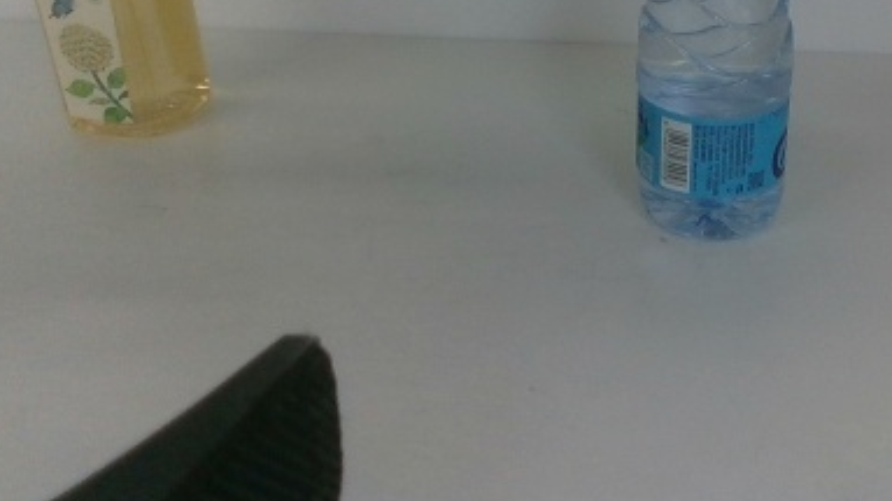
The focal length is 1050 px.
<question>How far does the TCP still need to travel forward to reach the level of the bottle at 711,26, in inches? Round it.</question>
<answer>12 inches</answer>
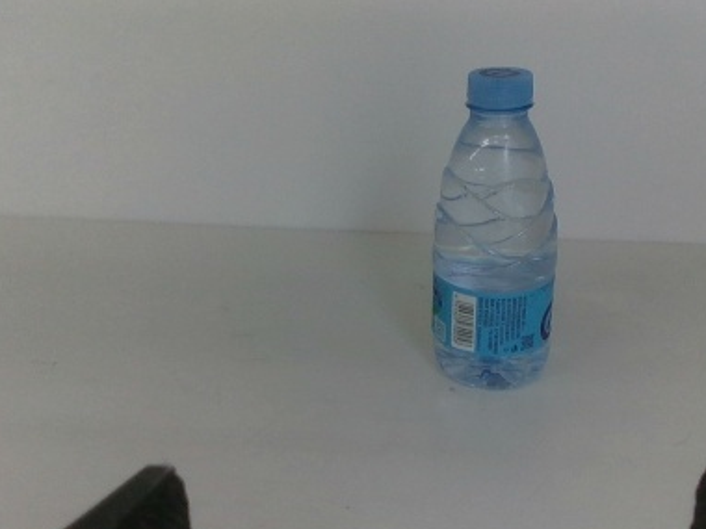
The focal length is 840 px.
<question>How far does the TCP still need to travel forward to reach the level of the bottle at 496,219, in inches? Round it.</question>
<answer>12 inches</answer>
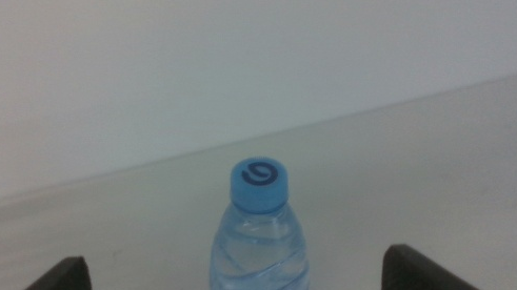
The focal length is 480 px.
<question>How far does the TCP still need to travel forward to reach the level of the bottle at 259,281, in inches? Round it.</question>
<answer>6 inches</answer>
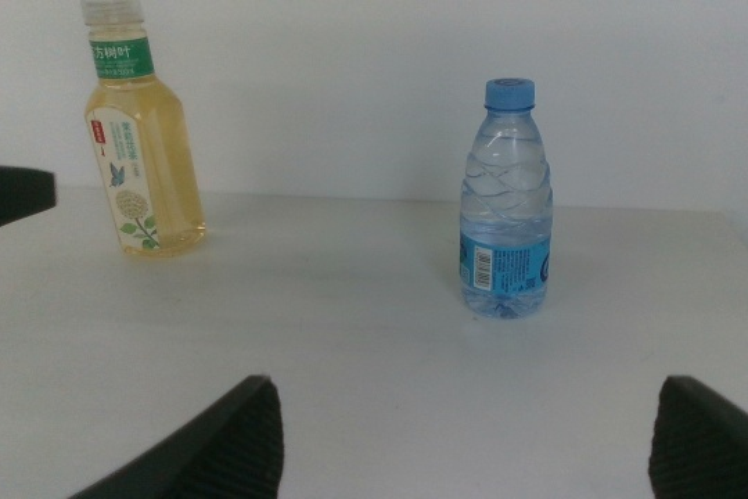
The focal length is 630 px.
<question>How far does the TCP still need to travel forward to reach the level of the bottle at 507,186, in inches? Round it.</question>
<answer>12 inches</answer>
